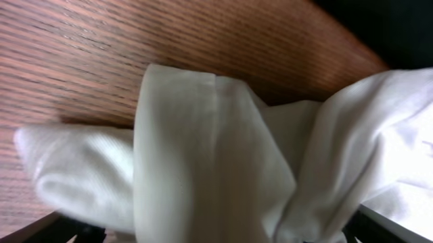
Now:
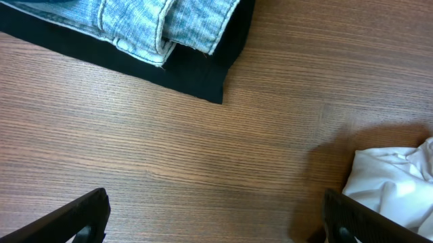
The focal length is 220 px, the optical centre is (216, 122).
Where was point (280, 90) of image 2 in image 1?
out of view
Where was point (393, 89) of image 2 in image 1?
out of view
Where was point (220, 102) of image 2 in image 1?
out of view
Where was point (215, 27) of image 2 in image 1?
out of view
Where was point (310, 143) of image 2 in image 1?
out of view
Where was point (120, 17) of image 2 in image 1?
out of view
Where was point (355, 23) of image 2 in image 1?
out of view
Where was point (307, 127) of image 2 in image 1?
out of view
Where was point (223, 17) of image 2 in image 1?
out of view
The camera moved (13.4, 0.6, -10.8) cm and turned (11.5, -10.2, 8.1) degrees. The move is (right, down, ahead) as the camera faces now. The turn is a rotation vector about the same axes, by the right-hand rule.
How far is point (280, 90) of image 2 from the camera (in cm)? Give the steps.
Match in image 1: out of view, so can't triangulate
Estimated depth ~ 21.6 cm
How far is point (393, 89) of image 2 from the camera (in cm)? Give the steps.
Match in image 1: out of view, so can't triangulate
Estimated depth ~ 22.7 cm
